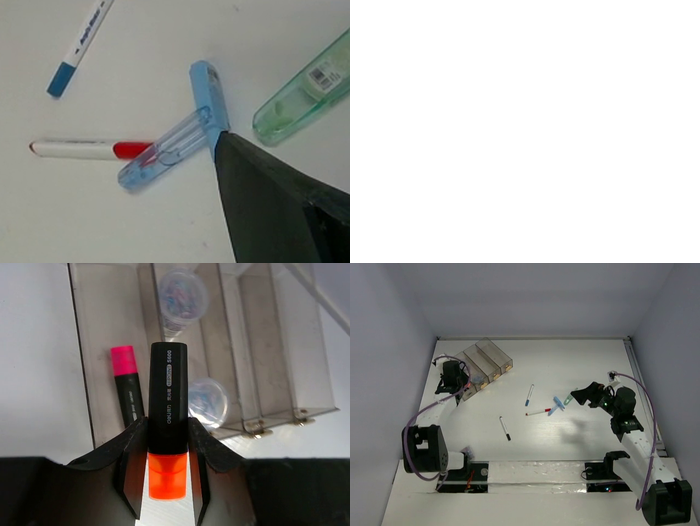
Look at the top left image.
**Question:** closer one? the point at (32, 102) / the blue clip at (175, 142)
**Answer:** the blue clip at (175, 142)

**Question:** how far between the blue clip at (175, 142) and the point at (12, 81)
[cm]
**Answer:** 20.5 centimeters

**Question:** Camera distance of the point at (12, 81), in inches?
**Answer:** 17.3 inches

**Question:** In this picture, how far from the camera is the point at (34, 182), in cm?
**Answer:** 39.6 centimeters

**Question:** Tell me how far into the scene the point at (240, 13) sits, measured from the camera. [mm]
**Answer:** 325 millimeters

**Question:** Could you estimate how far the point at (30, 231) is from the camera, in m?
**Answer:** 0.386 meters

